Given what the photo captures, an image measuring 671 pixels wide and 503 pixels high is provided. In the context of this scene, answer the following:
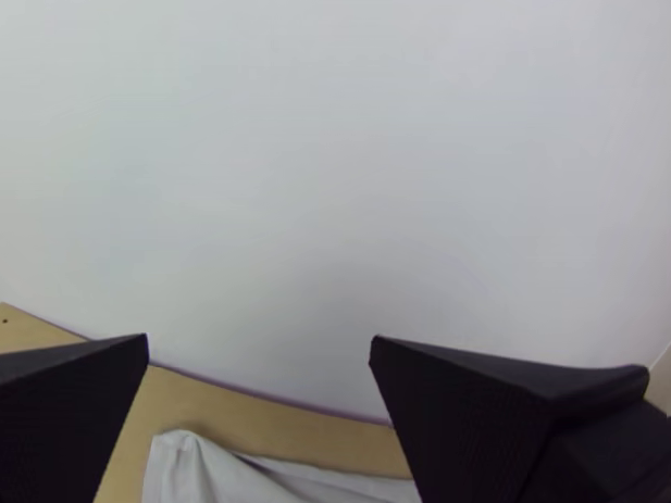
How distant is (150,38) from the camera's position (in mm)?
247

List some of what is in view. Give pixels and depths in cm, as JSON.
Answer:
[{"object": "shirt", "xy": [284, 499], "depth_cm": 36.7}]

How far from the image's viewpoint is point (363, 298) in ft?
1.41

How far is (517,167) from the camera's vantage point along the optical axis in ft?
1.22

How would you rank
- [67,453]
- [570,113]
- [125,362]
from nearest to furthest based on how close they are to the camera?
[67,453], [125,362], [570,113]

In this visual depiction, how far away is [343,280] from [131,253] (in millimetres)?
229

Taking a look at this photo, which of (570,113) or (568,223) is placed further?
(568,223)

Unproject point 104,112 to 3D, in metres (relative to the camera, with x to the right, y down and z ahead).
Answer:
(-0.198, -0.126, 0.270)

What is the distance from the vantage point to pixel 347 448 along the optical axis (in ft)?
1.57

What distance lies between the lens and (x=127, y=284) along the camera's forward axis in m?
0.37

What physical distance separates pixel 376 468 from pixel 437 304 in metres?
0.25

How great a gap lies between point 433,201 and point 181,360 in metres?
0.36

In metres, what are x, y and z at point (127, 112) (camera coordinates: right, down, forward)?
(-0.176, -0.124, 0.275)

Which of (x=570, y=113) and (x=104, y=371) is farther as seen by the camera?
(x=570, y=113)

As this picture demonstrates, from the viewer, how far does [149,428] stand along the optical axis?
0.35 meters

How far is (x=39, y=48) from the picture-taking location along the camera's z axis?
0.22 meters

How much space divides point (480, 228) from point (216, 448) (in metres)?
0.39

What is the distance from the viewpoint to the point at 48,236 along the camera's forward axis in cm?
31.7
